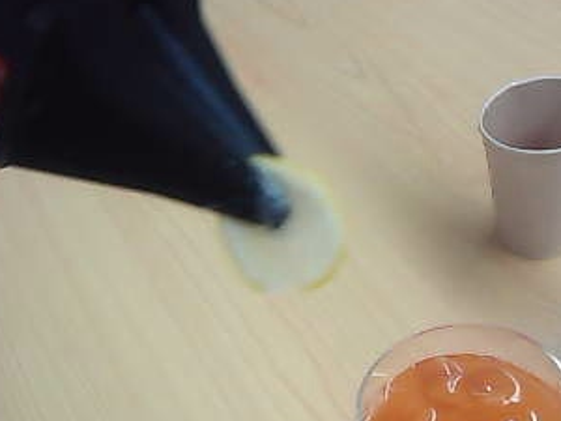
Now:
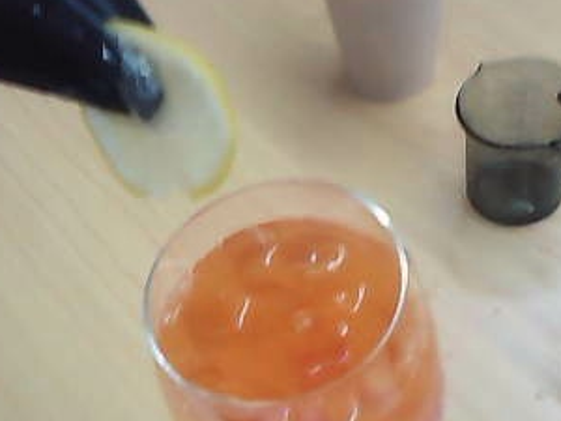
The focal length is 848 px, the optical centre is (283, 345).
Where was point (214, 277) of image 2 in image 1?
[407, 391]
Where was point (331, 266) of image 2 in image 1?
[508, 398]
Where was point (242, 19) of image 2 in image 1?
[407, 171]
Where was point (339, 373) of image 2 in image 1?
out of view
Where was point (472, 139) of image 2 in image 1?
out of view
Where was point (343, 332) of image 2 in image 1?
out of view
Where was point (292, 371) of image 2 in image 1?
out of view
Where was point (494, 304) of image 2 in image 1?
out of view
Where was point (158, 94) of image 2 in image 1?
moved
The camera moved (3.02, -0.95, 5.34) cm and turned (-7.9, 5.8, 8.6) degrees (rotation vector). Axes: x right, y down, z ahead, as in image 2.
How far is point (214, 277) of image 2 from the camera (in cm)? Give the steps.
In image 1: (407, 391)
Lens distortion: small
With the camera's turn undone = (407, 391) rotated by (7.9, -5.8, -8.6) degrees = (317, 262)
Parallax in x = 317 - 214 = 103 px
Pixels from centre = 317 - 283 = 34 px
Depth = (focal length × move right - pixels from centre × move ahead) / parallax = (848 × 3.02 - 34 × 5.34) / 103 = (2560.96 - 181.56) / 103 = 2379.4 / 103 = 23.1 cm
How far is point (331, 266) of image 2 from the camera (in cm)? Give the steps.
In image 1: (508, 398)
Lens distortion: small
With the camera's turn undone = (508, 398) rotated by (7.9, -5.8, -8.6) degrees = (416, 254)
Parallax in x = 416 - 331 = 85 px
Pixels from centre = 416 - 283 = 133 px
Depth = (focal length × move right - pixels from centre × move ahead) / parallax = (848 × 3.02 - 133 × 5.34) / 85 = (2560.96 - 710.22) / 85 = 1850.74 / 85 = 21.8 cm
